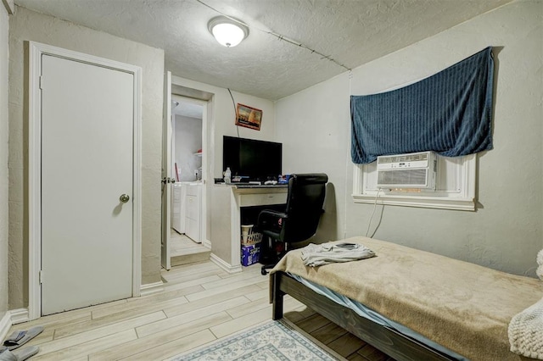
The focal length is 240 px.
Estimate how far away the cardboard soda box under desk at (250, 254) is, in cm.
294.9
